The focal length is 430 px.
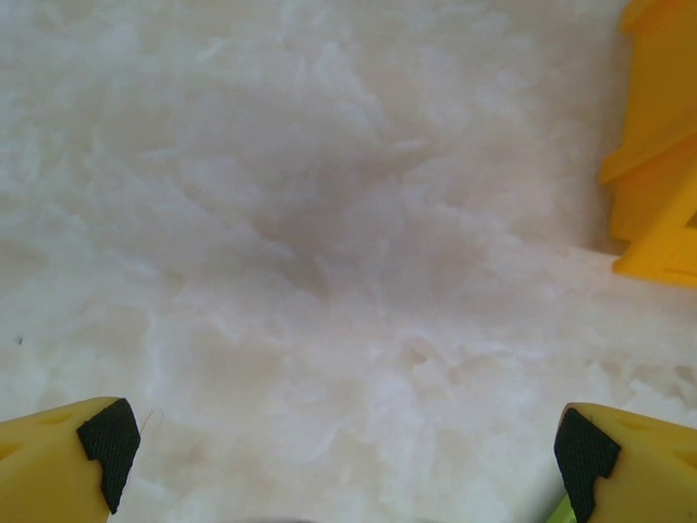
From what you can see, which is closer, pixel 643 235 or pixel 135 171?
pixel 643 235

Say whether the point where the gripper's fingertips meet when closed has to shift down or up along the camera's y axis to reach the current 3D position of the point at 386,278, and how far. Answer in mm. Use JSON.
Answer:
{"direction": "up", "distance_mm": 28}

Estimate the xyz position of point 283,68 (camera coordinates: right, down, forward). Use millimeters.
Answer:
(-31, -105, 228)

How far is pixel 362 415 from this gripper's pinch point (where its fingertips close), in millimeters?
112

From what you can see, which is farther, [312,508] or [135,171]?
[135,171]

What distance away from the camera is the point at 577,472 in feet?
0.28

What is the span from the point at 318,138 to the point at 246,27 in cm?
7.6

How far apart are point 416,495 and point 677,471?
5.99 inches

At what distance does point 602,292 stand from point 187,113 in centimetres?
23.0

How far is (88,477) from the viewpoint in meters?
0.08

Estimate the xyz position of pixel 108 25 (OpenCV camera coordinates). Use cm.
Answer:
(-12.7, -13.0, 23.0)

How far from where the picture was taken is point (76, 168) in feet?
0.71

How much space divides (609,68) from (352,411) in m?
0.23

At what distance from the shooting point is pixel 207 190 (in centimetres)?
21.6

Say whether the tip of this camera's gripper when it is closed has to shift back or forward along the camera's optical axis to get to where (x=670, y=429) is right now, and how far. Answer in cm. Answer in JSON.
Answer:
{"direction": "back", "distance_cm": 1.8}

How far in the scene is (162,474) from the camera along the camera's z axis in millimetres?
193

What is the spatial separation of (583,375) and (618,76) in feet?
0.53

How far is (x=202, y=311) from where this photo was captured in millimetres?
206

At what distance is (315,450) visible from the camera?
0.645 ft

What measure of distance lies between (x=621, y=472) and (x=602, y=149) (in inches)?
7.90

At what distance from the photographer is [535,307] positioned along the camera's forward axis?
21.0 cm

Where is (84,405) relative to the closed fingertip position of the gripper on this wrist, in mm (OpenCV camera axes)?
(-53, -6, -8)

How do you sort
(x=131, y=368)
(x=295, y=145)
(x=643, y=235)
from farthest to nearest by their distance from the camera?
(x=295, y=145) → (x=131, y=368) → (x=643, y=235)

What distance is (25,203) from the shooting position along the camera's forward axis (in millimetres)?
213

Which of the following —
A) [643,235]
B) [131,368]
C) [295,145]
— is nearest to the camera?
[643,235]

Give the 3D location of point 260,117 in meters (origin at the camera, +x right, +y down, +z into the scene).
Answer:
(-0.042, -0.077, 0.223)

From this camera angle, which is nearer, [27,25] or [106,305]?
[106,305]
